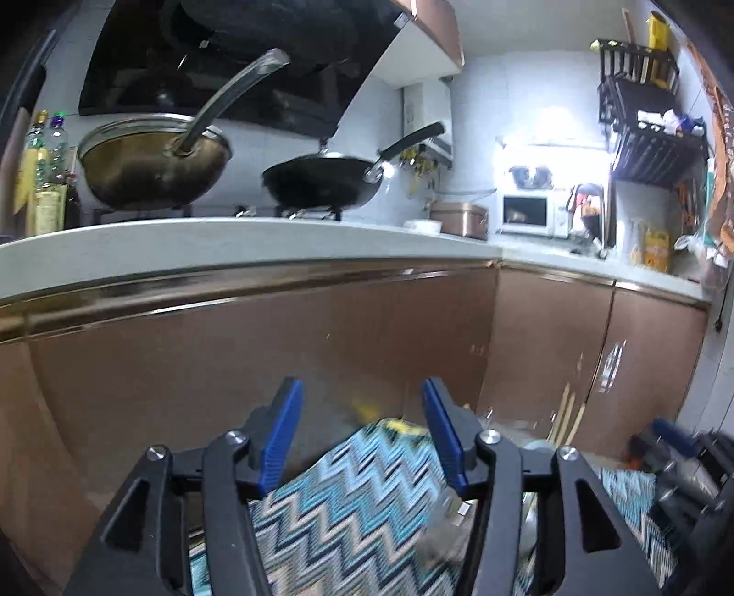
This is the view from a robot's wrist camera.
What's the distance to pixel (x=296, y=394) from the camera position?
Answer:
Depth: 11.1 centimetres.
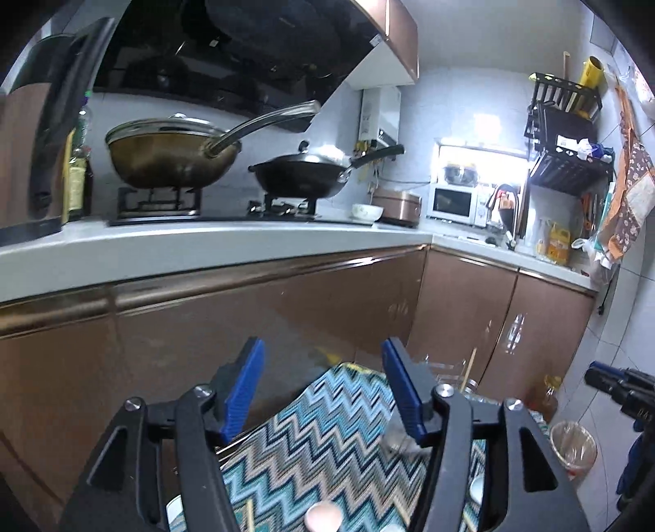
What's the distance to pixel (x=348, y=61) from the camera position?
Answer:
Depth: 72.9 centimetres.
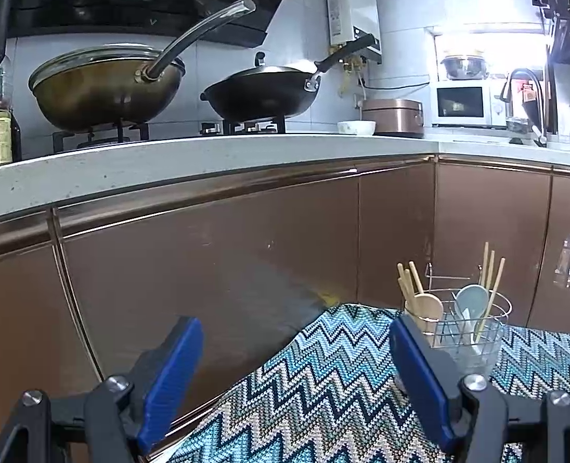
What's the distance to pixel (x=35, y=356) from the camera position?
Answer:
Depth: 24.1 centimetres.
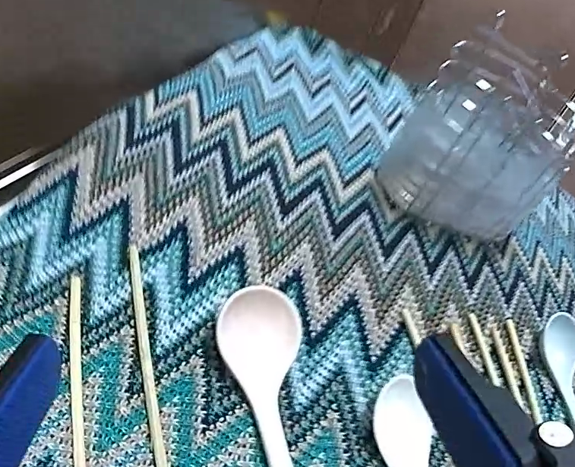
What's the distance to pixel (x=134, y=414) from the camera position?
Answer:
Depth: 21.0 centimetres.
